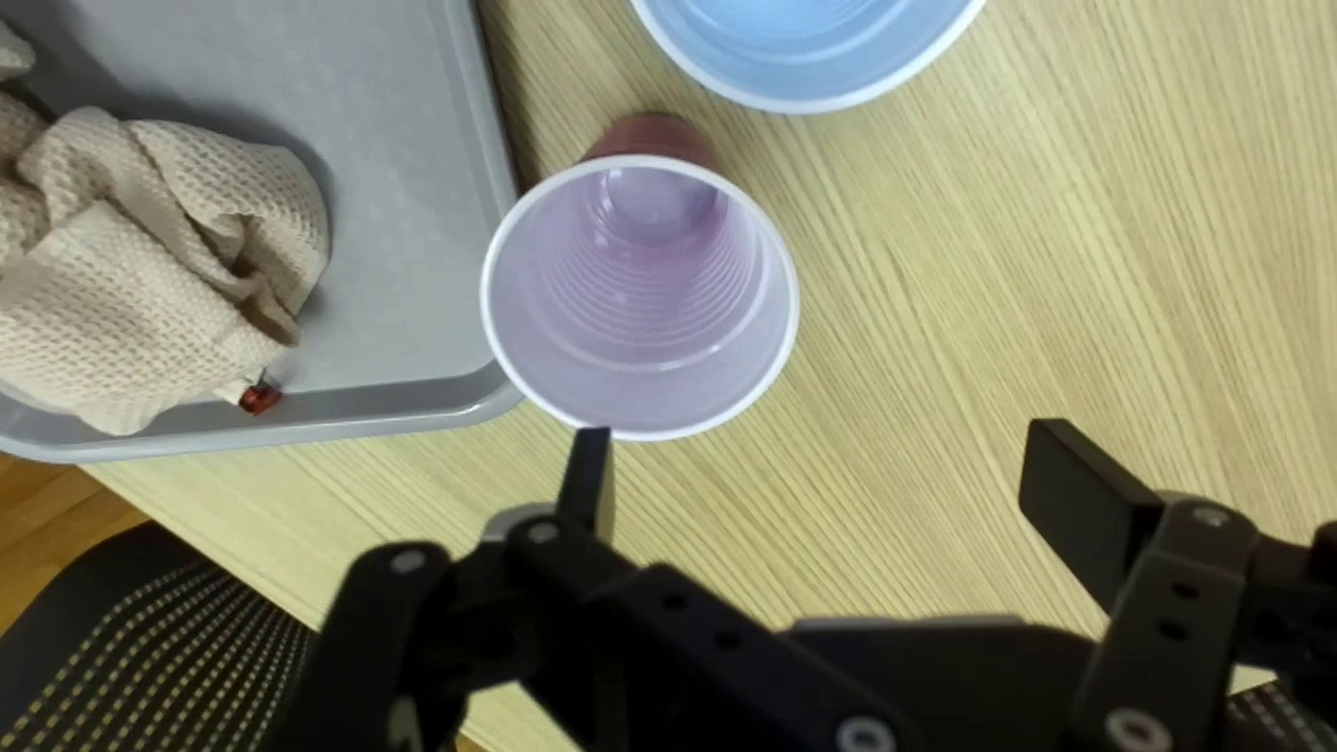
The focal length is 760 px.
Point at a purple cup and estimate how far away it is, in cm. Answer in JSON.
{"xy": [642, 298], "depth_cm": 29.1}
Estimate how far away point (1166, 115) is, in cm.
30.6
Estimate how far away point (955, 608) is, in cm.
46.5
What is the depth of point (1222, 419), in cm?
38.6
